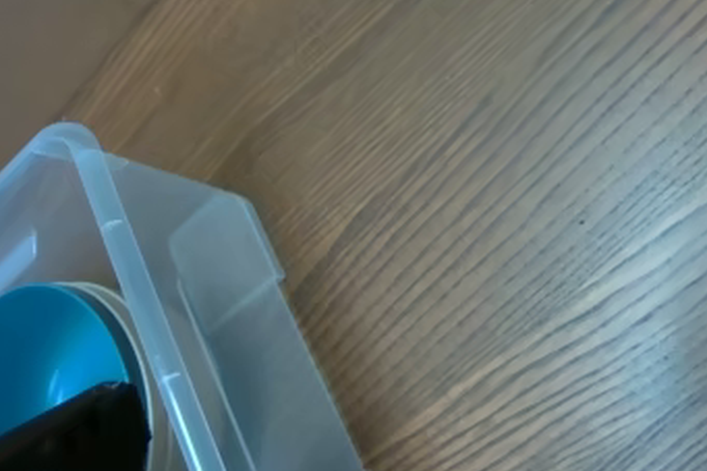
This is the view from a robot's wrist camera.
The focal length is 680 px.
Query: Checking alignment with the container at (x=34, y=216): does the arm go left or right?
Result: left
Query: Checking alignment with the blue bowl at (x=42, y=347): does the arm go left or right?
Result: left
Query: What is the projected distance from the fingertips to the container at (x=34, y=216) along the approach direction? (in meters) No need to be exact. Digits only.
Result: 0.27
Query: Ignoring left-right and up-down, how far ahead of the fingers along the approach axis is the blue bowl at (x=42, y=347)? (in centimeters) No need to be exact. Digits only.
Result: 27
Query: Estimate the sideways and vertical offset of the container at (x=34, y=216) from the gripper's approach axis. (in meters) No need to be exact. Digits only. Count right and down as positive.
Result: -0.25, 0.11
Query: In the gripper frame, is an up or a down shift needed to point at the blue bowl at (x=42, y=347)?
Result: down
